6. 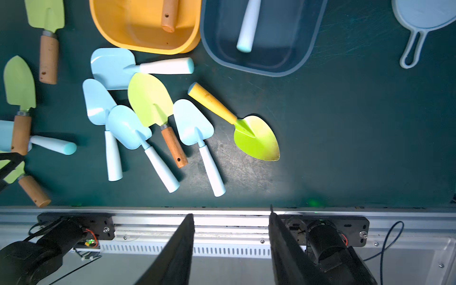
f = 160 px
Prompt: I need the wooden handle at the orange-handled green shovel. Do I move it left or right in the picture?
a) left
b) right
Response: b

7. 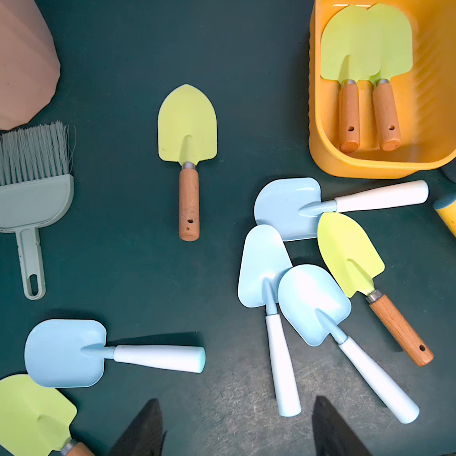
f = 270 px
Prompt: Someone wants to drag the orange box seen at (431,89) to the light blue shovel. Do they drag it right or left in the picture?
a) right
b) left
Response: b

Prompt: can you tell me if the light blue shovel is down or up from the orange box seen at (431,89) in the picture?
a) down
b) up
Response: a

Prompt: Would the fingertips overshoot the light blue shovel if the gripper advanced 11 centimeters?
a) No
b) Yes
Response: a

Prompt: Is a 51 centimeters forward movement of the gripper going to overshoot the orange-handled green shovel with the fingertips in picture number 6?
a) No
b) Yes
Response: b

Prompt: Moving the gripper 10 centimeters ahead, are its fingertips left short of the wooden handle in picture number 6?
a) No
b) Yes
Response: b

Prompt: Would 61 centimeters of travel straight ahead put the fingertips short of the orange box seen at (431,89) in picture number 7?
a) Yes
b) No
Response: b

